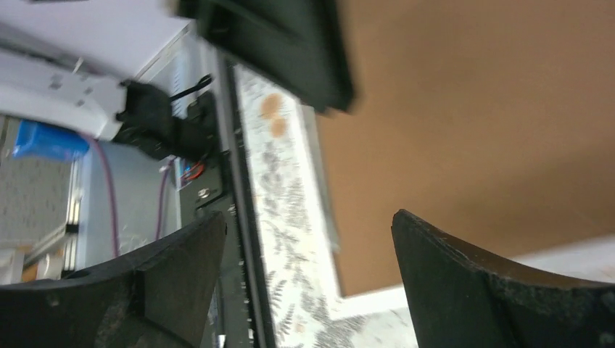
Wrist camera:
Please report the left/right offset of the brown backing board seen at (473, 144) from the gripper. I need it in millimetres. 143 millimetres to the right.
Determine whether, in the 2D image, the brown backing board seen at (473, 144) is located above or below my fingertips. Above.
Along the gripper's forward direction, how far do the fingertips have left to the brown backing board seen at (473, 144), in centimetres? Approx. 11.6 centimetres.
